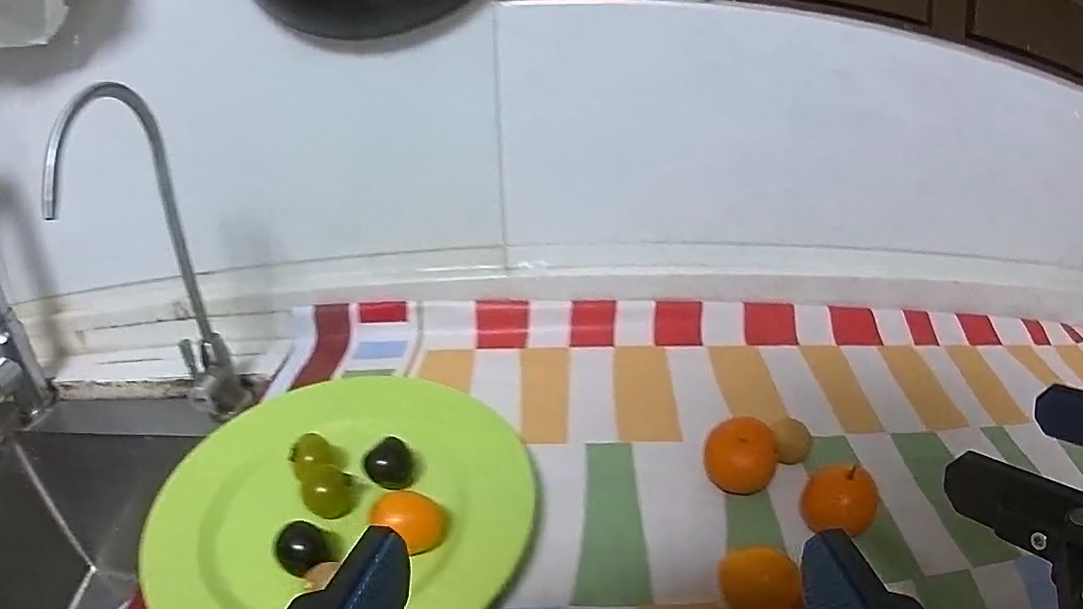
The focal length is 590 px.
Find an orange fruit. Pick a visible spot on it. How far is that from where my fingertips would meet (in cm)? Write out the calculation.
Where the fingertips would meet: at (603, 531), depth ≈ 13.1 cm
Orange fruit: at (742, 446), depth ≈ 29.6 cm
Ahead = object depth - fingertip depth = 29.6 - 13.1 = 16.5 cm
Right of the fingertips ≈ 7.1 cm
Down from the fingertips ≈ 0.1 cm
Total distance = √(ahead² + right² + down²) = √(16.5² + 7.1² + 0.1²) = 18.0 cm
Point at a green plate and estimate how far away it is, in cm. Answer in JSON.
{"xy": [214, 581], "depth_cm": 23.4}
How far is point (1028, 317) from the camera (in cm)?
47.7
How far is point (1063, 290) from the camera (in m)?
0.467
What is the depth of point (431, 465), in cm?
31.7
